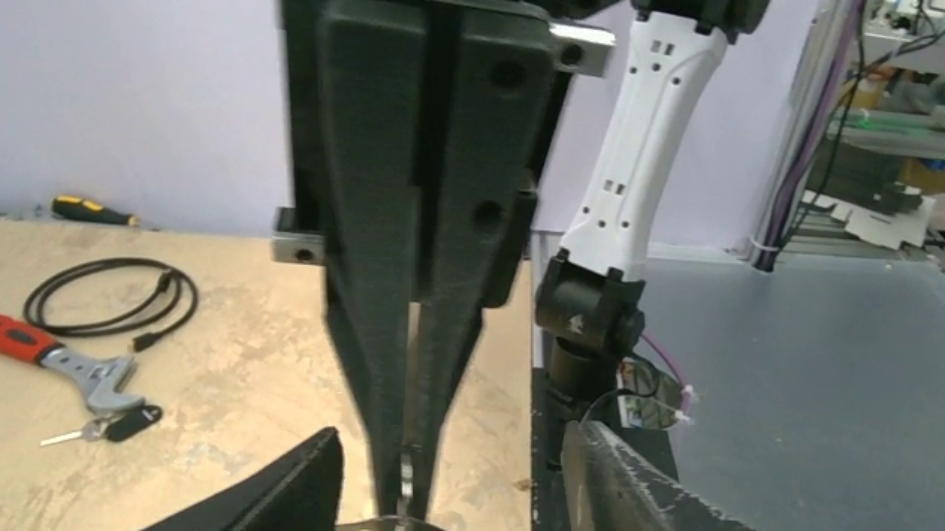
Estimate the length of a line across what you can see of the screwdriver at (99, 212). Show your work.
Physical size ≈ 10.9 cm
Endpoints: (51, 203), (136, 220)
Size in the image = sqrt((136 - 51)^2 + (220 - 203)^2) = 87 px
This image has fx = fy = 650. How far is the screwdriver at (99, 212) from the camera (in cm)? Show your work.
Distance from the camera = focal length * physical size / size in the image = 650 * 10.9 / 87 = 81.4 cm
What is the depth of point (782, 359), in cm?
67.6
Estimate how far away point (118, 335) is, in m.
0.643
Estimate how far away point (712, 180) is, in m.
0.786
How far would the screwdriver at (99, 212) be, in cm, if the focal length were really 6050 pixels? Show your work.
Distance from the camera = focal length * physical size / size in the image = 6050 * 10.9 / 87 = 758.0 cm
